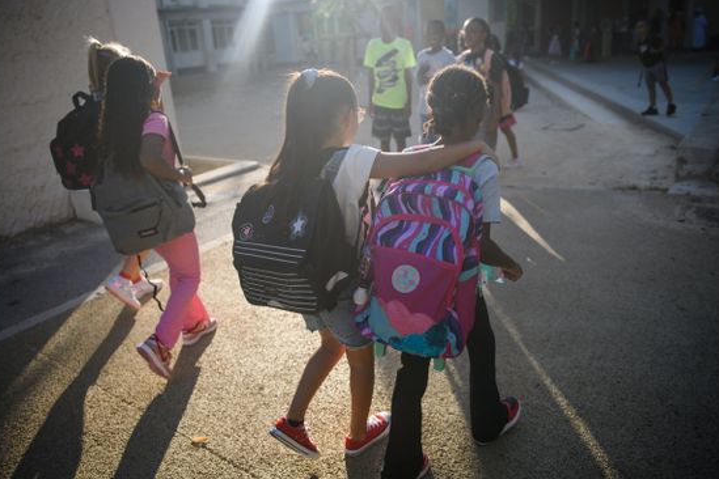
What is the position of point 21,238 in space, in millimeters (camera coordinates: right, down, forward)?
(-3597, -7, 5550)

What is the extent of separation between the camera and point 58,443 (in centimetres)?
267

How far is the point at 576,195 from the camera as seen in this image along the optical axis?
5.79 metres

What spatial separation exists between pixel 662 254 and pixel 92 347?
14.3 feet

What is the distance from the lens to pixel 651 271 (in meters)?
4.01

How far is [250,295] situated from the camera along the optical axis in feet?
6.76

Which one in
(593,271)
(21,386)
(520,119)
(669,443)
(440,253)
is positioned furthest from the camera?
(520,119)

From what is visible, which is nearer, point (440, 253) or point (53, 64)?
point (440, 253)

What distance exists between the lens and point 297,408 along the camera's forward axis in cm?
233

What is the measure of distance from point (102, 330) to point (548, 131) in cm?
825

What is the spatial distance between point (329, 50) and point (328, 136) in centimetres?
2618

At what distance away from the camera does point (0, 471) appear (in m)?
2.51

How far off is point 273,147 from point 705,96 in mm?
9505

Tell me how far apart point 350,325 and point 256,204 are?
0.60 meters

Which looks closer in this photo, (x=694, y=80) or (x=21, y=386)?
(x=21, y=386)

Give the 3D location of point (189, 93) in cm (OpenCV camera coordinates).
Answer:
(-694, -595, 2130)

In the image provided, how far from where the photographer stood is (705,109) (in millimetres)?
9723

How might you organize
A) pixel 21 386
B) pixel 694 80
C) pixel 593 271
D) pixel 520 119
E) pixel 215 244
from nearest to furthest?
pixel 21 386 → pixel 593 271 → pixel 215 244 → pixel 520 119 → pixel 694 80

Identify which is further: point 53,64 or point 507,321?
point 53,64

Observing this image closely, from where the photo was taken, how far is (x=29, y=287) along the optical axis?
4.44 meters

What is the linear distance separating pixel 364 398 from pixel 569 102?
12286 mm

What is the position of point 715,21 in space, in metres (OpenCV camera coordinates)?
(14.85, -9.10, 21.98)

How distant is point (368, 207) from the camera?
211 cm
